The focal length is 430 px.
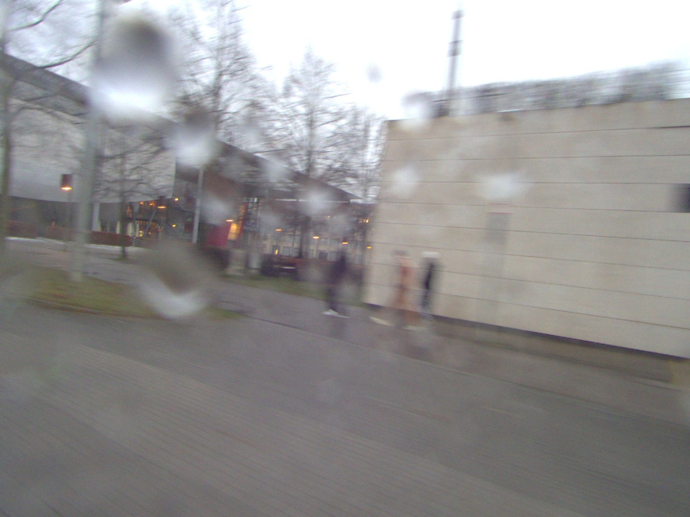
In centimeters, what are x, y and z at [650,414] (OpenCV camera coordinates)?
(665, 327, 945)

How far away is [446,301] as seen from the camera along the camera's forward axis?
1187cm

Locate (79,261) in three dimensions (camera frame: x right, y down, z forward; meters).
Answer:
(-6.49, 0.08, 10.12)

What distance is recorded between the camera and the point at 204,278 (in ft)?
53.8

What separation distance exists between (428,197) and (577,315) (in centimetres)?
474

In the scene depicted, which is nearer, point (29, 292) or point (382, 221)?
point (29, 292)

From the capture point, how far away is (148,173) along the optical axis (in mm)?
17608

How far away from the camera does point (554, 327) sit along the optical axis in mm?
10554

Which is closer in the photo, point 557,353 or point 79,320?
point 79,320

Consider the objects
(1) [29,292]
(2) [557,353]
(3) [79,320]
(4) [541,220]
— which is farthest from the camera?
(4) [541,220]

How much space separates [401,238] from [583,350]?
5354 millimetres

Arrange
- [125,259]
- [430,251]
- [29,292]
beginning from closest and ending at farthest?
[29,292] < [430,251] < [125,259]

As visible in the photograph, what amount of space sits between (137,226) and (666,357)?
63616mm

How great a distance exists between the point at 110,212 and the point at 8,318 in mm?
72706

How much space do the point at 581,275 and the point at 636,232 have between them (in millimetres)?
1417

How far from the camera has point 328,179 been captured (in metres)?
24.4

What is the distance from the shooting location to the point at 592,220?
10322 mm

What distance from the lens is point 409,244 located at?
41.0 ft

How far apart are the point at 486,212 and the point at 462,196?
781 mm

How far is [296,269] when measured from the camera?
73.2ft

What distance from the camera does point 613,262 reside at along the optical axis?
10074 mm

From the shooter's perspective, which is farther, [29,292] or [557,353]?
[557,353]

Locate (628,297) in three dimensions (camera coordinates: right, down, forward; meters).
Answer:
(6.41, 0.85, 9.90)
